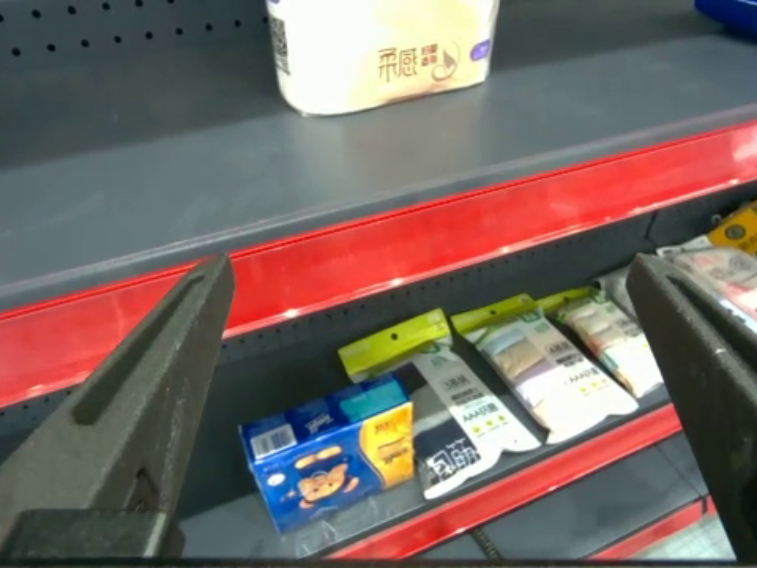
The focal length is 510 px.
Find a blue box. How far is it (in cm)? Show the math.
Location: (327, 450)
Edges: (256, 481), (410, 425)
Apparent size = sqrt((410 - 256)^2 + (481 - 425)^2) = 164 px
True size ≈ 15.7 cm
Depth = focal length * true size / apparent size = 510 * 15.7 / 164 = 48.8 cm
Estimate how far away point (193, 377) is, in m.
0.101
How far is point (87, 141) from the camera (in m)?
0.329
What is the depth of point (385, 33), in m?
0.324
